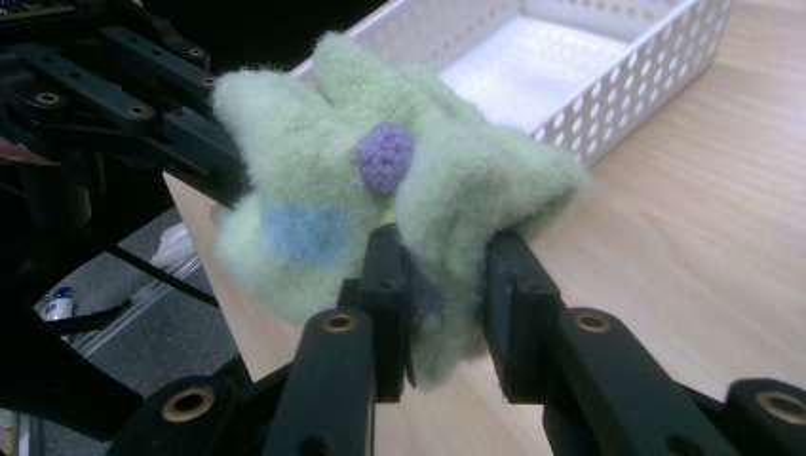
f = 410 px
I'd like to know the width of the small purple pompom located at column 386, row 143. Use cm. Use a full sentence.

The real width of the small purple pompom located at column 386, row 143 is roughly 1.3 centimetres.

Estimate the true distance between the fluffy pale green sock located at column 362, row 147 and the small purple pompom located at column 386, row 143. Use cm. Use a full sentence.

A straight line from the fluffy pale green sock located at column 362, row 147 to the small purple pompom located at column 386, row 143 would be 0.6 centimetres long.

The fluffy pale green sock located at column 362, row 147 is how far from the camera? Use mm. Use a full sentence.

The camera sees the fluffy pale green sock located at column 362, row 147 at a depth of 94 millimetres.

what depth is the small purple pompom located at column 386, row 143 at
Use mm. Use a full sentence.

Relative to the camera, the small purple pompom located at column 386, row 143 sits at a depth of 93 millimetres.

